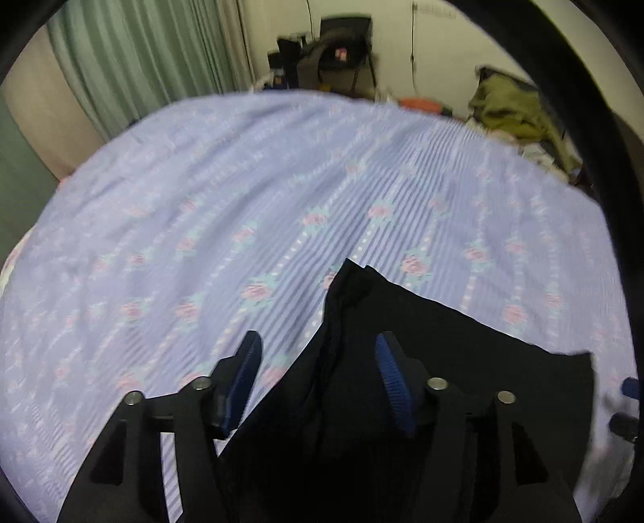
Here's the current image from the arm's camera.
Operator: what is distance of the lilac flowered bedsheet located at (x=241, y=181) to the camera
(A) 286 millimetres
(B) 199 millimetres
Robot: (A) 286 millimetres
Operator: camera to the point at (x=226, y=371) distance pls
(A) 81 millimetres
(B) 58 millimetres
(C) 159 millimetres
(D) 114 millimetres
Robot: (A) 81 millimetres
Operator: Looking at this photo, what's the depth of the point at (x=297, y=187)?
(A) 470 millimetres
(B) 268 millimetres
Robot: (B) 268 millimetres
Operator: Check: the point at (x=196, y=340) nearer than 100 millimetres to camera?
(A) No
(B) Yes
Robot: (A) No
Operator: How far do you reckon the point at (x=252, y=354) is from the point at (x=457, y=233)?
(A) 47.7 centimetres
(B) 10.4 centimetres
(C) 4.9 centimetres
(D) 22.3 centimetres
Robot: (D) 22.3 centimetres
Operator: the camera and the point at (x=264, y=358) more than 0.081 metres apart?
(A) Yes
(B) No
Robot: (A) Yes
